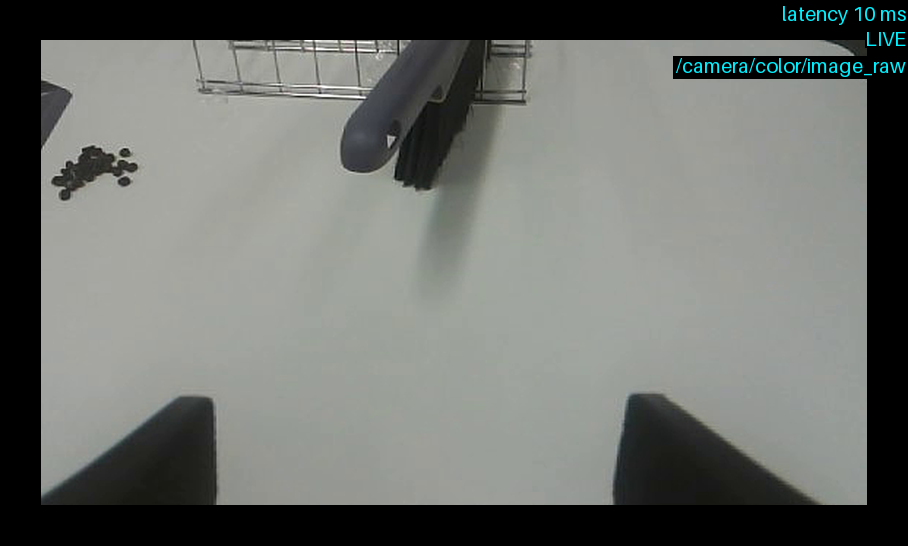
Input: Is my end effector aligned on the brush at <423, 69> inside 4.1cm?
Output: Yes
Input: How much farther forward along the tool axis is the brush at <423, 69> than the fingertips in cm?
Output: Approx. 37.5cm
